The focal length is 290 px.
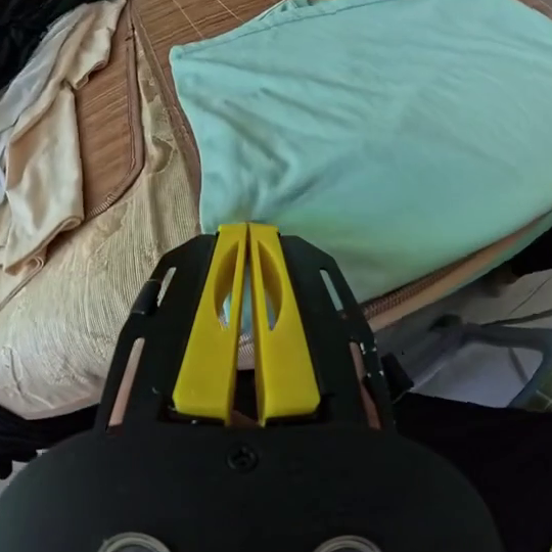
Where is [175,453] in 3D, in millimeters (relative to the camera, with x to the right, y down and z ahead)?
(-19, 36, 50)

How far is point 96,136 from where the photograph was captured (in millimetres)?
371

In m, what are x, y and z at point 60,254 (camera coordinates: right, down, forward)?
(-0.267, -0.020, 0.296)

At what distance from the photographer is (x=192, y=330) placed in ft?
0.26

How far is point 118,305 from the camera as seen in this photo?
24.4 centimetres

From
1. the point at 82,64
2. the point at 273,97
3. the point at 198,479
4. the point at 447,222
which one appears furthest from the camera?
the point at 82,64

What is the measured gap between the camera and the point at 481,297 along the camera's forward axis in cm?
96.6

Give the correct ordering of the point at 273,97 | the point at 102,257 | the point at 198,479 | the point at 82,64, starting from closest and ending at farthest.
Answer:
1. the point at 198,479
2. the point at 102,257
3. the point at 273,97
4. the point at 82,64

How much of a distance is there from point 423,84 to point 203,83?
295mm

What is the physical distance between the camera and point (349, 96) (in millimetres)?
288

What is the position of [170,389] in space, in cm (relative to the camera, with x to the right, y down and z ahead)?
(-2.5, 2.8, 6.5)

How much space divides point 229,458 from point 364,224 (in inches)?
8.54

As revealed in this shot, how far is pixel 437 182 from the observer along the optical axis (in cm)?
23.8

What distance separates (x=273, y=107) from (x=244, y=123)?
0.04 meters

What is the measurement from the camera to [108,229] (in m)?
0.29

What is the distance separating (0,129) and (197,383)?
2.172 feet

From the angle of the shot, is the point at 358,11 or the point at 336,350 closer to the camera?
the point at 336,350

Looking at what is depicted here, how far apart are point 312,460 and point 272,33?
53.4 centimetres

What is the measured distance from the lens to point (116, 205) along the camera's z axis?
0.31 meters

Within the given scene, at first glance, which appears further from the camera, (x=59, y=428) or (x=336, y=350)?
(x=59, y=428)

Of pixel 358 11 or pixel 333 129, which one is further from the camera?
pixel 358 11

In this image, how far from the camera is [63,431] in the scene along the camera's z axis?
344 millimetres

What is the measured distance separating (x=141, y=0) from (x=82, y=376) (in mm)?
930
